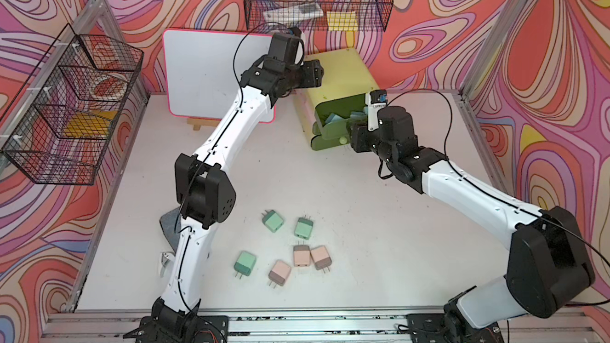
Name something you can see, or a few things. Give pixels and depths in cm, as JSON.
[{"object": "yellow item in left basket", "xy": [80, 124], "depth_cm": 72.7}, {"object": "yellow sponge in back basket", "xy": [349, 20], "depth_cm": 92.7}]
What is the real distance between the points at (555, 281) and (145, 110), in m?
1.187
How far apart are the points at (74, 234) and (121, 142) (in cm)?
32.7
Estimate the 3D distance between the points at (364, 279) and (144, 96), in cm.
95.0
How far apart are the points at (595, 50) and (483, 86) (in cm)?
43.7
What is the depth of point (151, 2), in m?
0.992
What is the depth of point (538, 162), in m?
0.904
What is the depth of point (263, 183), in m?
0.991
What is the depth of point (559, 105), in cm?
82.8
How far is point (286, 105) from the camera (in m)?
1.176
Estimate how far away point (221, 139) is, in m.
0.595
